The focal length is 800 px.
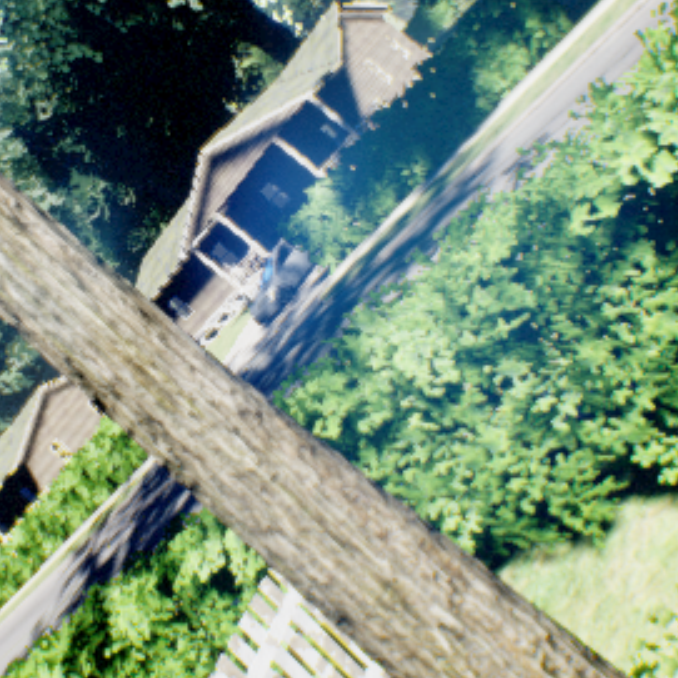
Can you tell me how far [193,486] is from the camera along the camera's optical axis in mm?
4222

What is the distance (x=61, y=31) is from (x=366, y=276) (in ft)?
132

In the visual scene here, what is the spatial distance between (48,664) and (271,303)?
20.7 meters

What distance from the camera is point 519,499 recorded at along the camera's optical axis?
255 inches

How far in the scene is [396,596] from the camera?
431cm

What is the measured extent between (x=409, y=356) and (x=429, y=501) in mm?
1336

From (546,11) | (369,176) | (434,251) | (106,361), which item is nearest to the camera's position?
(106,361)

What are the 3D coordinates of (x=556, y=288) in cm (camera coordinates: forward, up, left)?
(524, 34, -126)

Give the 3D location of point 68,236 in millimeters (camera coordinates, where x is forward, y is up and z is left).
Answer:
(4219, 569, 1502)

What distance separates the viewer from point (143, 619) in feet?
27.5

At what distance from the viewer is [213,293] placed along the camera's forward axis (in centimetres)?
4613

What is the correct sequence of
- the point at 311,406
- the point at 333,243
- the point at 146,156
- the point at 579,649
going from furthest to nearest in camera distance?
the point at 146,156 > the point at 333,243 > the point at 311,406 > the point at 579,649

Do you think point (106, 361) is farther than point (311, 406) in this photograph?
No

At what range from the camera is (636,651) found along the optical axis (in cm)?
534

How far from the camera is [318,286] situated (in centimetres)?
2647

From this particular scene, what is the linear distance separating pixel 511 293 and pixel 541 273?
0.25 metres

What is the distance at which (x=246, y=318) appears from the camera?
130 feet

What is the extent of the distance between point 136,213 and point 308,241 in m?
44.3

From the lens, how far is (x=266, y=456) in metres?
4.19

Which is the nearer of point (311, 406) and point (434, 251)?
point (311, 406)

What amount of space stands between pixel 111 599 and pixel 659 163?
710 cm

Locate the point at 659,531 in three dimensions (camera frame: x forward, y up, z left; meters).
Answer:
(5.88, -1.18, -1.95)

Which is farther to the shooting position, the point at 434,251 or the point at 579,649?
the point at 434,251
